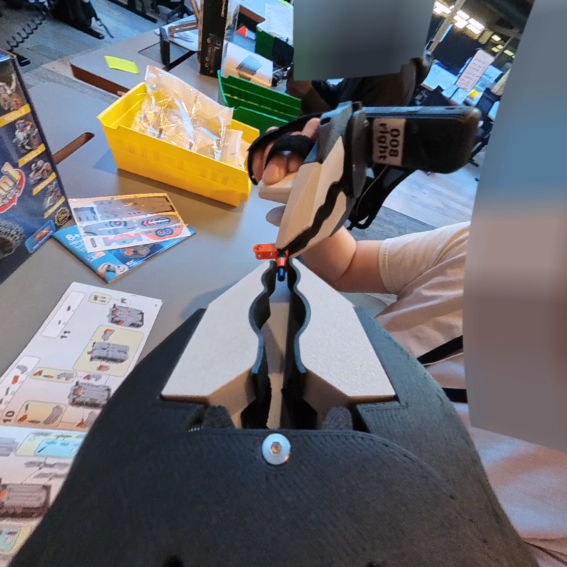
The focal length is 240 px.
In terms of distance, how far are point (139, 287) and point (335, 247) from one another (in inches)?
13.43

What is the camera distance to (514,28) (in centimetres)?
438.4

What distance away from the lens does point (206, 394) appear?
65 millimetres

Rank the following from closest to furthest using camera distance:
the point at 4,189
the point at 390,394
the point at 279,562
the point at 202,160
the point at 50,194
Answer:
1. the point at 279,562
2. the point at 390,394
3. the point at 4,189
4. the point at 50,194
5. the point at 202,160

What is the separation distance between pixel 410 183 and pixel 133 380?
12.142 ft

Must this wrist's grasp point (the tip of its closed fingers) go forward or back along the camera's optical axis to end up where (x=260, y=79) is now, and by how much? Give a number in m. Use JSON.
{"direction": "forward", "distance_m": 0.759}

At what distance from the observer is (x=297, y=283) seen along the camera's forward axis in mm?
111

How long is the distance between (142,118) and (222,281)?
1.255 feet

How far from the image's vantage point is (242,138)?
627mm

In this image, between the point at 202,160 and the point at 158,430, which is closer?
the point at 158,430

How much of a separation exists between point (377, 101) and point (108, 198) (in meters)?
0.909

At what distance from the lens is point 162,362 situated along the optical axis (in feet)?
0.241

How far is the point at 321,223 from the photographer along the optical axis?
0.182 m

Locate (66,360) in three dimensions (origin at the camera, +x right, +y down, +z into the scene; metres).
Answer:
(-0.273, 0.096, 0.299)

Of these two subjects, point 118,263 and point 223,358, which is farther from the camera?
point 118,263

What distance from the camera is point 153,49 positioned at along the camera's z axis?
2.861ft

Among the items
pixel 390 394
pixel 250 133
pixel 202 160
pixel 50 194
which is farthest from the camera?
pixel 250 133

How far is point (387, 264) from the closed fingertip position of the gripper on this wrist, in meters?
0.321

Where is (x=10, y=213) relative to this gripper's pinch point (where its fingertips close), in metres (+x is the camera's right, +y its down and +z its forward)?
(-0.340, -0.073, 0.145)

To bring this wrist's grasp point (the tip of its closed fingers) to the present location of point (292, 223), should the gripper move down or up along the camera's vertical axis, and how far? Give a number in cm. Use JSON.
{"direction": "up", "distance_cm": 2.5}

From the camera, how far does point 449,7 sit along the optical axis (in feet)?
14.387

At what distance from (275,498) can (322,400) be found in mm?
29

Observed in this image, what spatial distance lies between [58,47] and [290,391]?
128.62 inches

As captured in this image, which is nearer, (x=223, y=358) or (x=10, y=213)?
(x=223, y=358)

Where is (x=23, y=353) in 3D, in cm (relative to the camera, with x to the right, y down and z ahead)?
(-31.6, 8.5, 28.9)

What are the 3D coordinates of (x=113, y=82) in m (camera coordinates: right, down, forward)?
(-0.469, -0.553, 0.656)

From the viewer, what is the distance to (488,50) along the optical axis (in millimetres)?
4423
